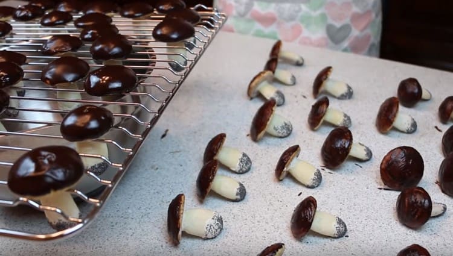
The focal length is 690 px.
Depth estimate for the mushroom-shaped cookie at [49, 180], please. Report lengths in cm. Maybe 40.3 cm.
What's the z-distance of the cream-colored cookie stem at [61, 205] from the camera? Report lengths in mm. It's roughly 451 mm from the lens.
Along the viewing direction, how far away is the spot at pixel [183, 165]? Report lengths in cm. 59.5 cm or so.
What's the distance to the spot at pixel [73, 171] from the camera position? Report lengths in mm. 413 mm.
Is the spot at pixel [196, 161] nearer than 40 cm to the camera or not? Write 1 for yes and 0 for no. 0
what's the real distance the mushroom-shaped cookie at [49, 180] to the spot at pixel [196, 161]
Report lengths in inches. About 8.4 in, straight-line.
